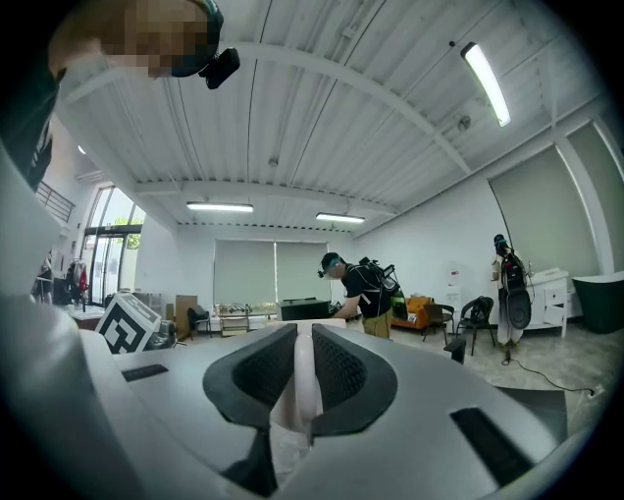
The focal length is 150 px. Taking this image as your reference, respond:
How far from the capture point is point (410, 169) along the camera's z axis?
2097 mm

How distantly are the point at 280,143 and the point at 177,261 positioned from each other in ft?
12.983

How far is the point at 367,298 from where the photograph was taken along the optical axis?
4.058 ft

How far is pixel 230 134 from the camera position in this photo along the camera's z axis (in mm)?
1347

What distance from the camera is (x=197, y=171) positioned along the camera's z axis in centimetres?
178.0

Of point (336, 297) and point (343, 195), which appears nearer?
point (343, 195)

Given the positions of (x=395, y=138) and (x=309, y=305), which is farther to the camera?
(x=395, y=138)

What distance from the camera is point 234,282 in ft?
12.147

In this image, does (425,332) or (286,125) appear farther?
(425,332)

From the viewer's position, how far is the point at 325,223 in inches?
167.54

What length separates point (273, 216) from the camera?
3581 mm

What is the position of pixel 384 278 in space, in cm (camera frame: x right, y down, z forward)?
(66.8, 26.3, 128.3)

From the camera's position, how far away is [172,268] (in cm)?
306.6

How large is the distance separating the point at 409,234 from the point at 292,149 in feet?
10.218

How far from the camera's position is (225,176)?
2027 mm

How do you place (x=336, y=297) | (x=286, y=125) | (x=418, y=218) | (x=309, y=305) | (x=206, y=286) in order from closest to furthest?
(x=309, y=305) → (x=286, y=125) → (x=418, y=218) → (x=206, y=286) → (x=336, y=297)

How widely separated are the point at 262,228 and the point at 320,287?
2.490m

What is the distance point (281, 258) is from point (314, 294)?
4.849 ft

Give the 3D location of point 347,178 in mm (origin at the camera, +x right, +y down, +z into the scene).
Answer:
(620, -1236, 2378)

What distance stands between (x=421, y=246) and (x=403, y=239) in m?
0.513

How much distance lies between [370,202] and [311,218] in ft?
5.054

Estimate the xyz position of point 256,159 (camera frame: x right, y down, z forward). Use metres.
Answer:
(-0.774, -1.270, 1.818)

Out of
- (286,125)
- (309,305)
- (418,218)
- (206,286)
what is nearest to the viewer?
(309,305)
